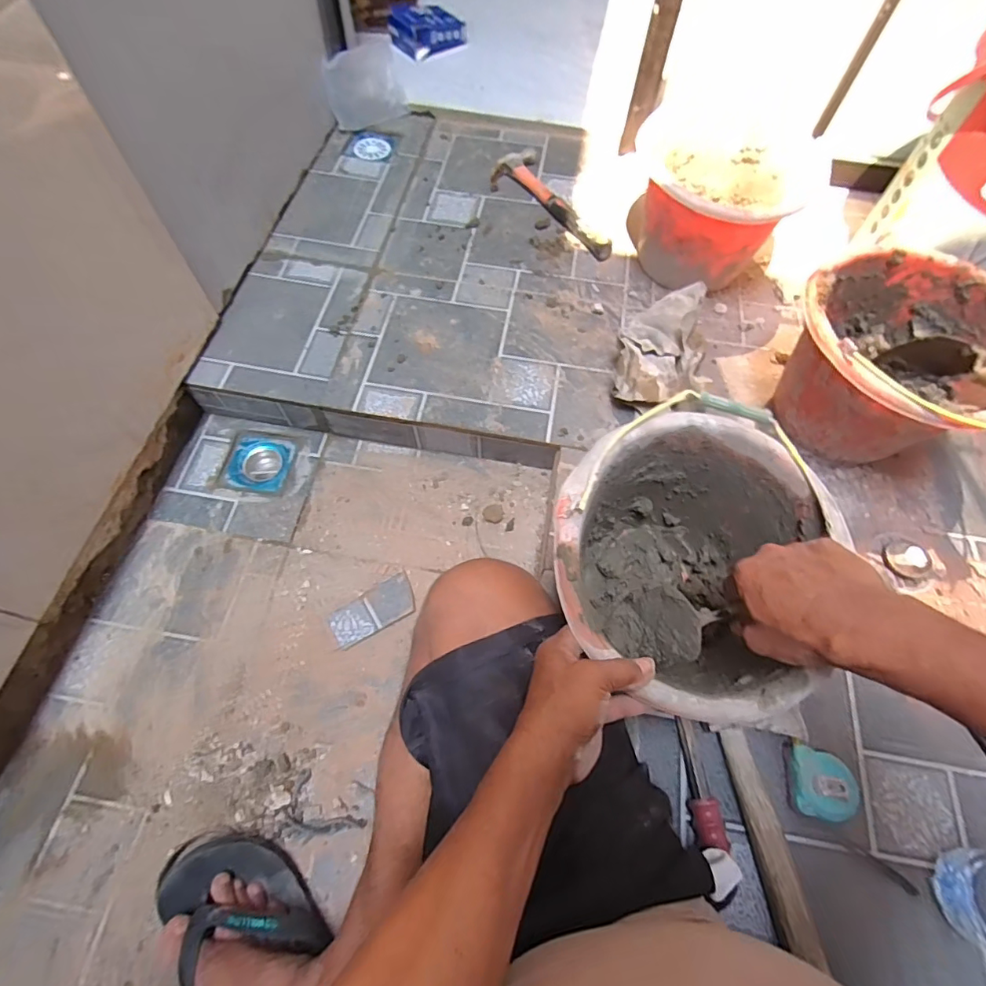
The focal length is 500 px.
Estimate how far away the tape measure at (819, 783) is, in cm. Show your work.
Opposite edges: (823, 750), (823, 821)
Actual size across the view ≈ 7.7 cm
Size in the image = 821 - 750 = 71 px
Distance from the camera = focal length · actual size / size in the image = 500 · 7.7 / 71 = 54.2 cm
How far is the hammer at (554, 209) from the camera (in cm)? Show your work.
Opposite edges: (496, 164), (612, 244)
Actual size across the view ≈ 27.5 cm
Size in the image = √((612 - 496)² + (244 - 164)²) = 141 px
Distance from the camera = focal length · actual size / size in the image = 500 · 27.5 / 141 = 97.5 cm
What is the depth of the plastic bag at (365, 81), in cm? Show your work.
Opposite edges: (351, 48), (374, 126)
Actual size across the view ≈ 17.6 cm
Size in the image = √((374 - 351)² + (126 - 48)²) = 81 px
Distance from the camera = focal length · actual size / size in the image = 500 · 17.6 / 81 = 108.6 cm
